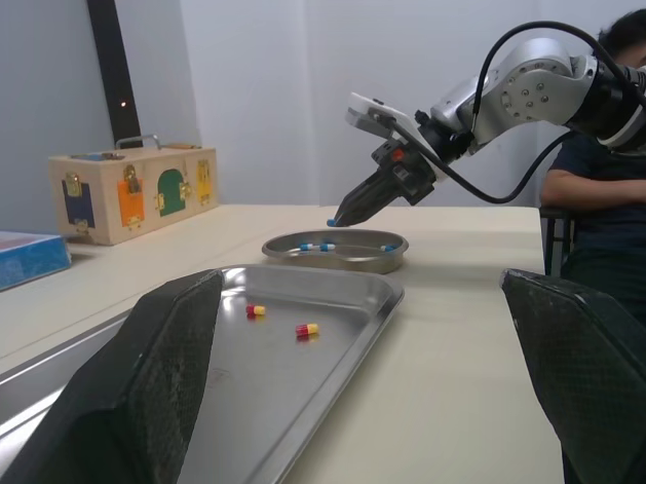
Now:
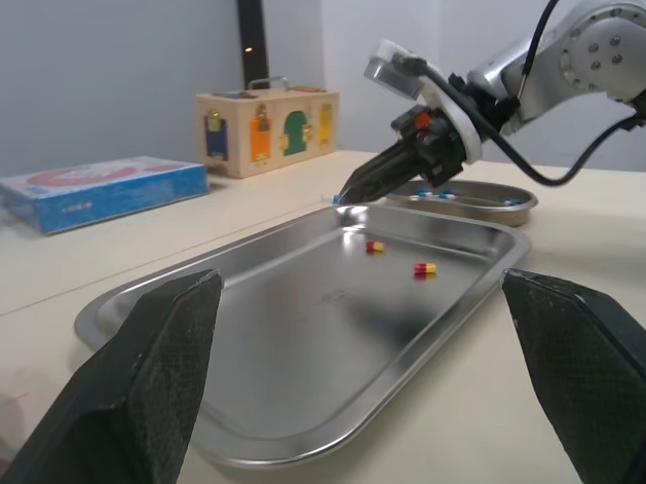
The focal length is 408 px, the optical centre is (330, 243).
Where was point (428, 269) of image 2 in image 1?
[310, 330]
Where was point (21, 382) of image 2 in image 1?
out of view
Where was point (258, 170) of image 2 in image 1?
[131, 234]
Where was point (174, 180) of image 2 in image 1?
[22, 257]
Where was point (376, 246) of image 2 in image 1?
[256, 310]
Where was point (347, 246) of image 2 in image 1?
[228, 312]
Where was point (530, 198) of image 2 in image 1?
[402, 242]
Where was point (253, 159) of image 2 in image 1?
[124, 223]
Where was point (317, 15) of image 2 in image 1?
[186, 74]
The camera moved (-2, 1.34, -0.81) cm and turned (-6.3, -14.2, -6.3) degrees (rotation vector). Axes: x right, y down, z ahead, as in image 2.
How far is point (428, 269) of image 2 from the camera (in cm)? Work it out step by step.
Same point in image 1: (310, 330)
Lens distortion: small
Without the rotation = (310, 330) rotated by (6.3, 14.2, 6.3) degrees = (405, 288)
Parallax in x = 405 - 428 = -23 px
Pixels from centre = 405 - 330 = 75 px
Depth = (focal length * move right - pixels from centre * move ahead) / parallax = (408 * (-2) - 75 * (-0.81)) / (-23) = (-816 - (-60.75)) / (-23) = -755.25 / (-23) = 32.8 cm
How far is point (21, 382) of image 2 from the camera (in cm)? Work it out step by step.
Same point in image 1: out of view, so can't triangulate
Depth ≈ 22.1 cm
